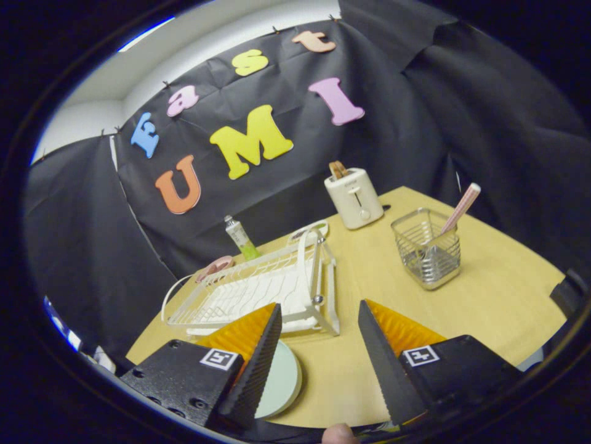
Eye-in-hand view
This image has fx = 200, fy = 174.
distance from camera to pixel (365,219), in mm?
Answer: 531 mm
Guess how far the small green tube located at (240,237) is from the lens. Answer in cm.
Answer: 71.0 cm
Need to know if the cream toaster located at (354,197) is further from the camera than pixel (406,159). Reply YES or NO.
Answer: NO
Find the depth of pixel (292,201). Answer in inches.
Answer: 35.7 in
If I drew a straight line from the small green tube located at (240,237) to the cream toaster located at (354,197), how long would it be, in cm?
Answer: 43.3 cm
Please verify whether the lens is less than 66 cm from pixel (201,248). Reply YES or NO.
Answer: NO
